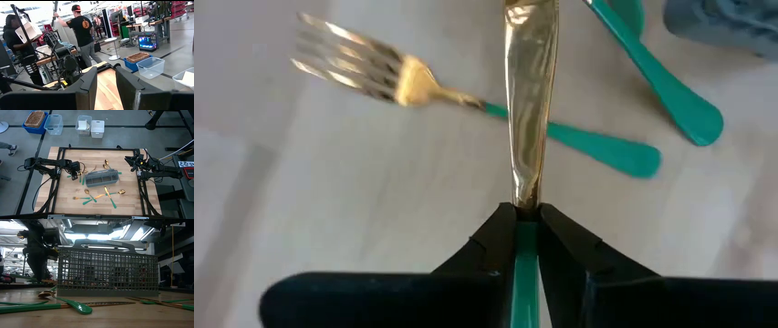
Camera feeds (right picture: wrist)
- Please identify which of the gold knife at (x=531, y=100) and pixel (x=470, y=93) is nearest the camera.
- The gold knife at (x=531, y=100)
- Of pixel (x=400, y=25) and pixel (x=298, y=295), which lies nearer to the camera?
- Pixel (x=298, y=295)
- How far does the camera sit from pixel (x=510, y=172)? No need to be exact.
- 15 centimetres
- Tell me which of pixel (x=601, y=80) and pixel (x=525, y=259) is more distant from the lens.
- Pixel (x=601, y=80)
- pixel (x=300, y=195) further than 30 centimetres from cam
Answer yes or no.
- No
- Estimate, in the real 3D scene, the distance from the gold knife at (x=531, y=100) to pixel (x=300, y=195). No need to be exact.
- 11 centimetres
